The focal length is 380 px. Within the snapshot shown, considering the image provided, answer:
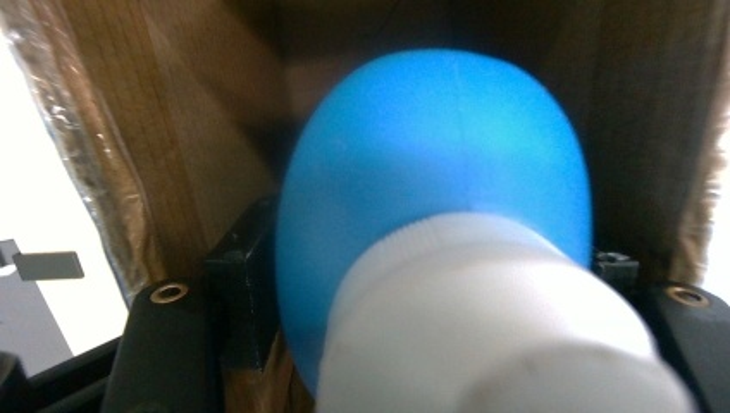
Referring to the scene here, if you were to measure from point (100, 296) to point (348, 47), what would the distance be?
0.26m

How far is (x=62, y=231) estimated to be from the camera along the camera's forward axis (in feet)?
0.86

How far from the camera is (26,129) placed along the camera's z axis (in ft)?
0.77

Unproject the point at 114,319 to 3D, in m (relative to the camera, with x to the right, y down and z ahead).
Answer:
(-0.197, 0.088, 0.292)

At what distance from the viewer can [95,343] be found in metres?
0.30

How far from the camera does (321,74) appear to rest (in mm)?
212

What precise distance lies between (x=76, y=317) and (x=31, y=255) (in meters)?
0.06

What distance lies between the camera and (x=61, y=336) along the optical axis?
0.981 ft

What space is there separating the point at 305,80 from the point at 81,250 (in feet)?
0.68

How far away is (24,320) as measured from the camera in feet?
0.96

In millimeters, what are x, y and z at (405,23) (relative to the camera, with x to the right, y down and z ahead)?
(22, -99, 200)

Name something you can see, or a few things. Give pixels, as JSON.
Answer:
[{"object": "blue bottle", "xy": [436, 184]}]

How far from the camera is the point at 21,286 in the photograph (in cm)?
28.0

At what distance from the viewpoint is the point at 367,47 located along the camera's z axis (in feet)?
0.67
